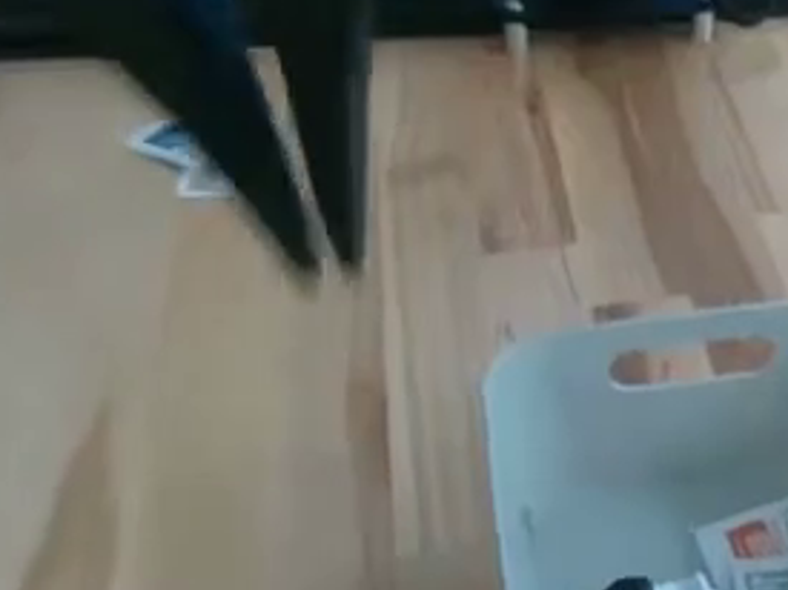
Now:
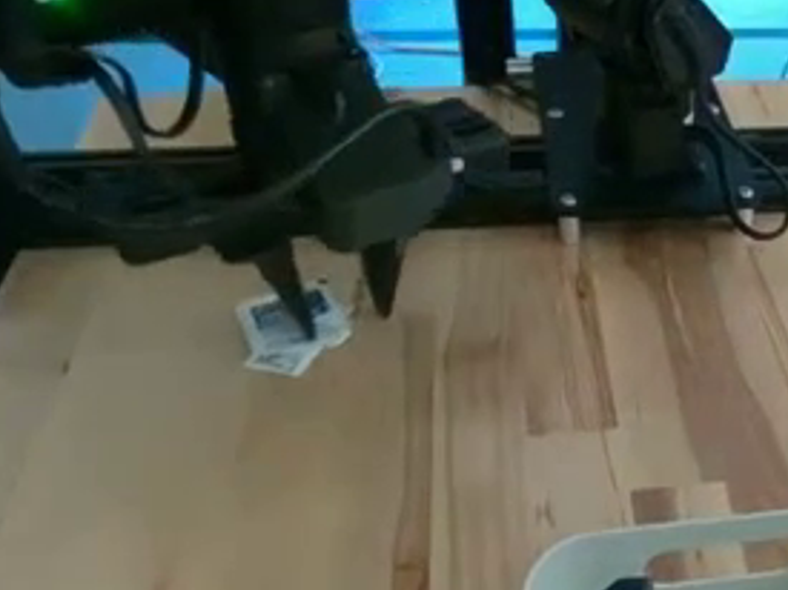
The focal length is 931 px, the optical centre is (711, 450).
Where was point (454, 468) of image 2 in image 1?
[405, 288]
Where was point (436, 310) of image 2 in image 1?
[378, 128]
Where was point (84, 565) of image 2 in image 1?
[18, 396]
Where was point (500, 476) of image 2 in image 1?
[454, 296]
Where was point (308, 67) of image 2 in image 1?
moved
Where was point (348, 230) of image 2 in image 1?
moved
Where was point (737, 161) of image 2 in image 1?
out of view
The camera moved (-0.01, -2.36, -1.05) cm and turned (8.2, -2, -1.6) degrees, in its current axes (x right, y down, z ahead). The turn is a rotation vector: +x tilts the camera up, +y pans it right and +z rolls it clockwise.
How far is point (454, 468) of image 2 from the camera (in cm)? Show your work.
In image 1: (405, 288)
Lens distortion: small
With the camera's turn undone = (405, 288) rotated by (-8.2, 2, 1.6) degrees = (448, 416)
Parallax in y = 416 - 468 = -52 px
Pixels from centre = 416 - 450 = -34 px
Depth = (focal length * move down - pixels from centre * move ahead) / parallax = (931 * (-2.36) - (-34) * (-1.05)) / (-52) = (-2197.16 - 35.7) / (-52) = -2232.86 / (-52) = 42.9 cm
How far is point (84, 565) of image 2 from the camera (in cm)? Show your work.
In image 1: (18, 396)
Lens distortion: too large to triangulate
Estimated depth ≈ 37.5 cm
